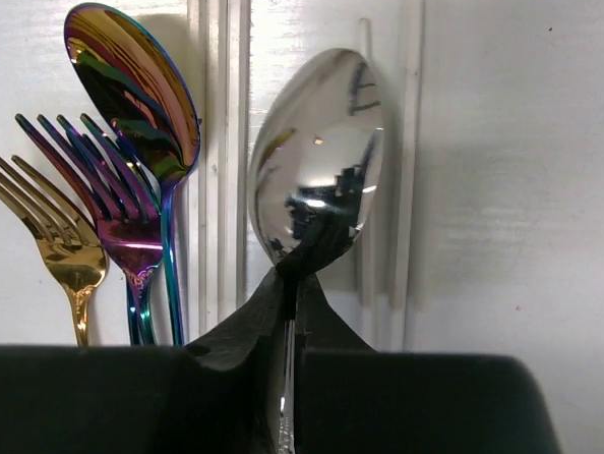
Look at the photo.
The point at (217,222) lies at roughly 146 mm from the camera.
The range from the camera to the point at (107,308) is 167 mm.
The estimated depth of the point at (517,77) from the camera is 119 mm.
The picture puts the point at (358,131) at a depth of 116 mm.
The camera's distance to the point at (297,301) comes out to 109 mm.
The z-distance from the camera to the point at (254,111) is 129 mm.
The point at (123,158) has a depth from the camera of 132 mm.
